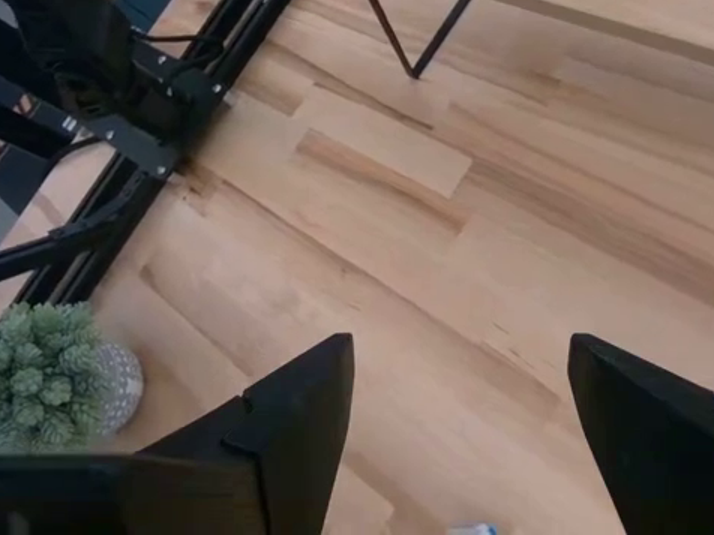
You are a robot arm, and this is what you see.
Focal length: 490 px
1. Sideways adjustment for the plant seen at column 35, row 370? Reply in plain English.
To line the gripper up with the plant seen at column 35, row 370, it needs to move 312 millimetres left.
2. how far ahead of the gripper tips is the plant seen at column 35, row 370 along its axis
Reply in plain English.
The remaining forward travel before the fingers are even with the plant seen at column 35, row 370 is 227 millimetres.
